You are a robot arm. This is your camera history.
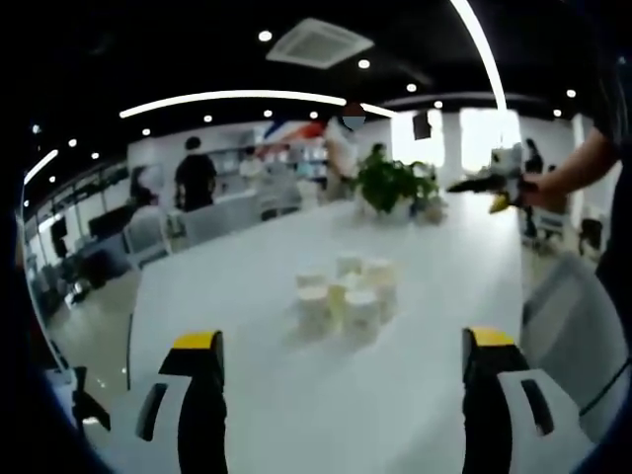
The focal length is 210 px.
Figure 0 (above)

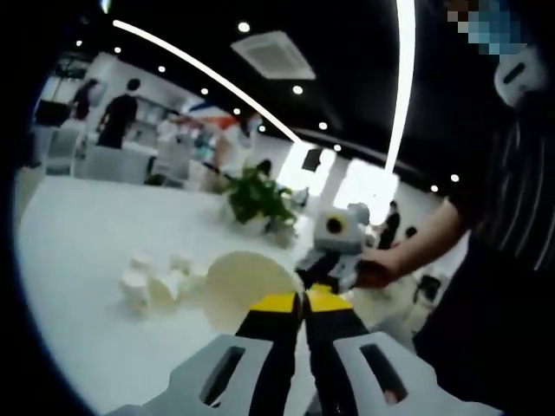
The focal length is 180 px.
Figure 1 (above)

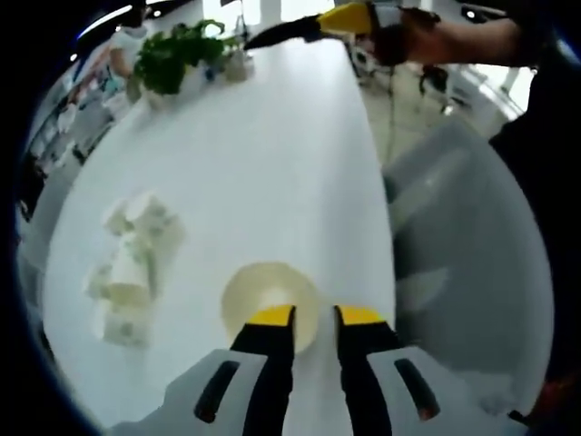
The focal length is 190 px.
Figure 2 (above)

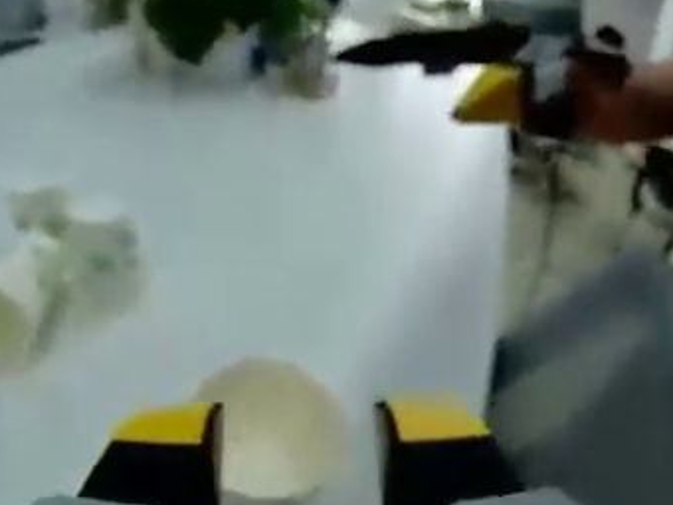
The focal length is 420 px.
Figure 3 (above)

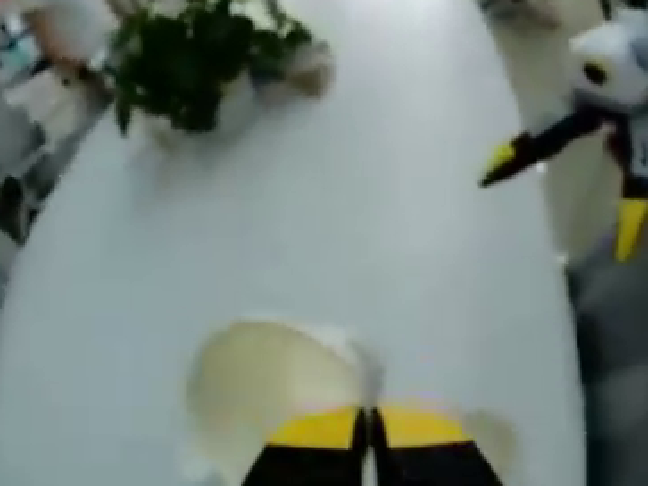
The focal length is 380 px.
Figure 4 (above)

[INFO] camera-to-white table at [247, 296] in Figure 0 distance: 47 cm.
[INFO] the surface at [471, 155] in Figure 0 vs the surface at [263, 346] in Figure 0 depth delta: 345 cm.
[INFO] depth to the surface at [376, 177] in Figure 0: 83 cm.
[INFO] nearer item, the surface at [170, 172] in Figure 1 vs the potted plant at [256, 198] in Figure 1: The potted plant at [256, 198] in Figure 1.
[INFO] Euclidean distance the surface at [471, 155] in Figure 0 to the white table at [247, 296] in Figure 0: 511 cm.
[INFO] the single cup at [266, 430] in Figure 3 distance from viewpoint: 17 cm.
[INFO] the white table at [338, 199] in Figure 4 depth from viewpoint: 58 cm.
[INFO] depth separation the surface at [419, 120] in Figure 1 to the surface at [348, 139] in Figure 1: 208 cm.
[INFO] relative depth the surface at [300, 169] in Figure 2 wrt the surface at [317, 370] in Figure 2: 12 cm.
